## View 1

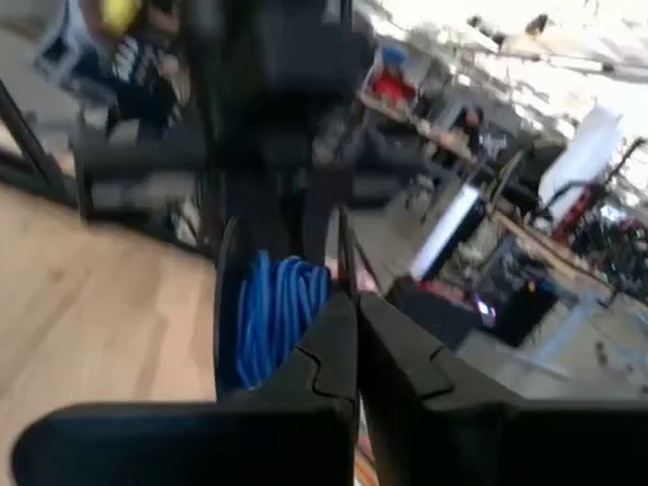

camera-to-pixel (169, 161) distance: 20 cm
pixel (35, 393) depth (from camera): 35 cm
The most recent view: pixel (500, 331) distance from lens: 332 cm
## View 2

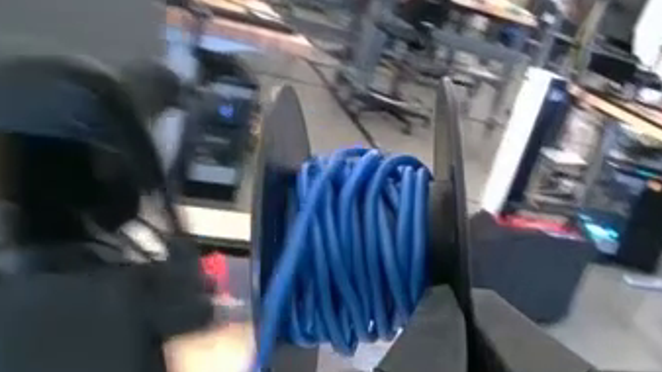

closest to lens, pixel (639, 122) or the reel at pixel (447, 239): The reel at pixel (447, 239)
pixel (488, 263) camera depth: 228 cm
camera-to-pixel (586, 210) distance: 337 cm
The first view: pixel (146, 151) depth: 19 cm
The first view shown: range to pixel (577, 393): 321 cm
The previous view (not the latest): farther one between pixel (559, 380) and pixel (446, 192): Pixel (446, 192)
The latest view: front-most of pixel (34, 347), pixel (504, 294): Pixel (34, 347)
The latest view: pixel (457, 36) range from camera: 470 cm
